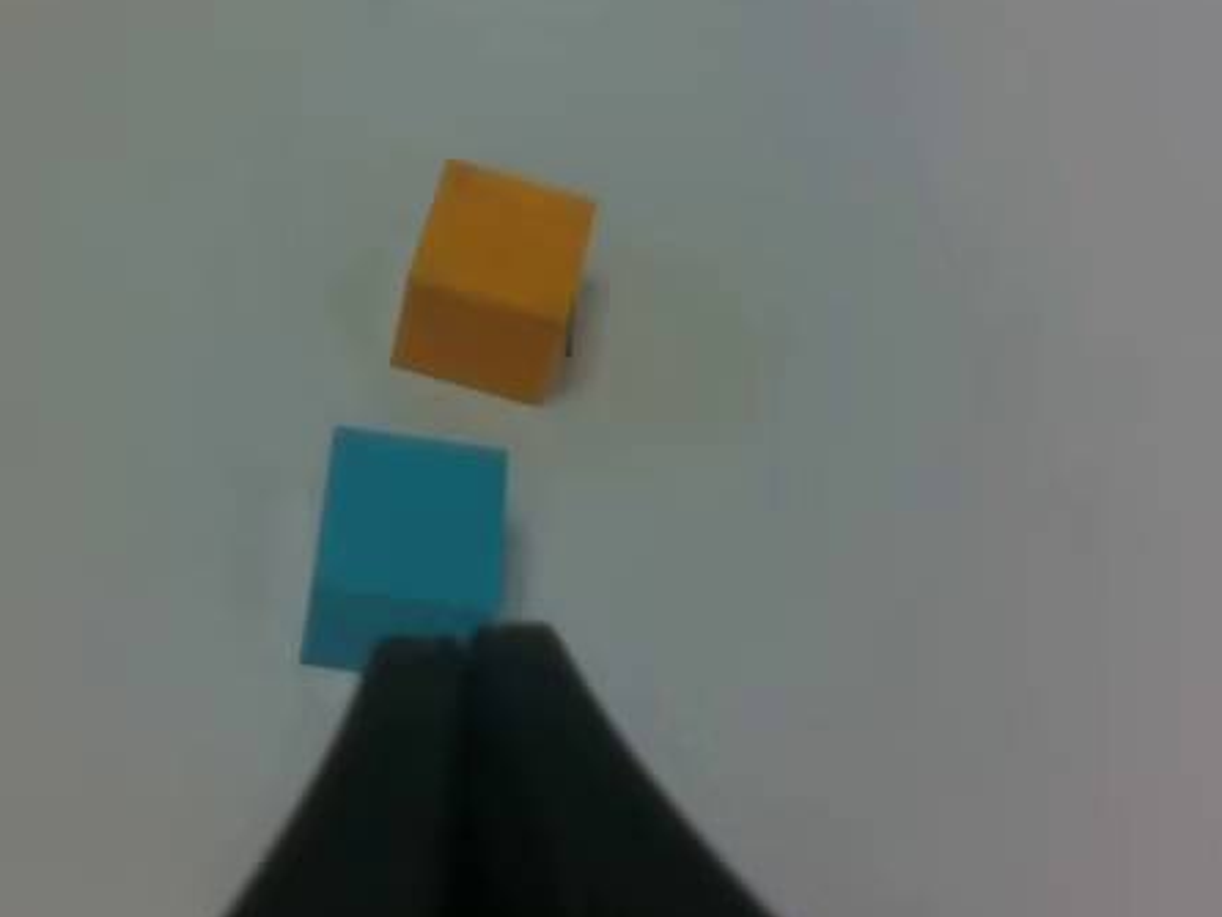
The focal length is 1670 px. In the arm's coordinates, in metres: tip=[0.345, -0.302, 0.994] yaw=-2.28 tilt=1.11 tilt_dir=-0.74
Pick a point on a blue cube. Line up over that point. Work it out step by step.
Blue cube: pixel (410, 544)
Spot straight below the gripper: below the picture
Error right in the picture ~ 0.024 m
Error up in the picture ~ 0.136 m
Picture right, in the arm's axes = (cos(yaw), sin(yaw)) = (cos(-2.28), sin(-2.28)) = (-0.651, -0.759)
Picture up, in the arm's axes = (-sin(yaw), cos(yaw)) = (0.759, -0.651)
Move = error right * picture right + error up * picture up = 0.024 * (-0.651, -0.759) + 0.136 * (0.759, -0.651) = (0.088, -0.107) m
New position = tip + move = (0.345, -0.302) + (0.088, -0.107) = (0.433, -0.409) m
Distance to move = sqrt(0.088**2 + (-0.107)**2) = 0.139 m
Lined up to begin with (within 0.02 m)? 0.139 >= 0.02, so no
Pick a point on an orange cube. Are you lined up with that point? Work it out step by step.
Orange cube: pixel (495, 270)
Spot straight below the gripper: below the picture
Error right in the picture ~ 0.045 m
Error up in the picture ~ 0.211 m
Picture right, in the arm's axes = (cos(yaw), sin(yaw)) = (cos(-2.28), sin(-2.28)) = (-0.651, -0.759)
Picture up, in the arm's axes = (-sin(yaw), cos(yaw)) = (0.759, -0.651)
Move = error right * picture right + error up * picture up = 0.045 * (-0.651, -0.759) + 0.211 * (0.759, -0.651) = (0.131, -0.172) m
New position = tip + move = (0.345, -0.302) + (0.131, -0.172) = (0.476, -0.474) m
Distance to move = sqrt(0.131**2 + (-0.172)**2) = 0.216 m
Lined up (within 0.02 m)? 0.216 >= 0.02, so no
